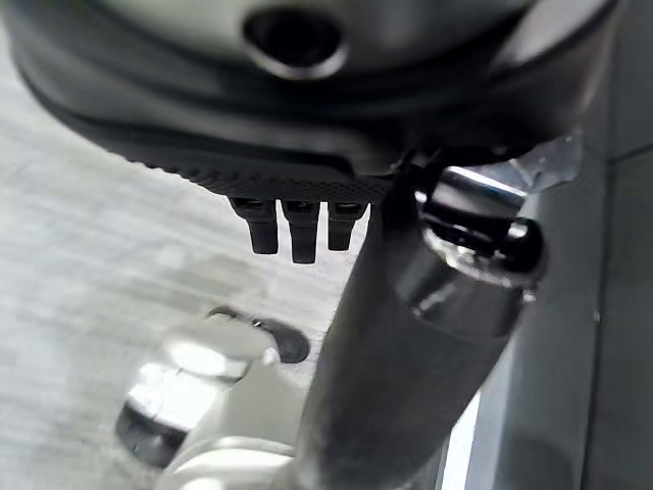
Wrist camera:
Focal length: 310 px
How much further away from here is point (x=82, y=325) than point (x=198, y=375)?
roughly 25.8 cm
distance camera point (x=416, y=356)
roughly 6.9 cm
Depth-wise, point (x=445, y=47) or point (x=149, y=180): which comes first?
point (x=445, y=47)
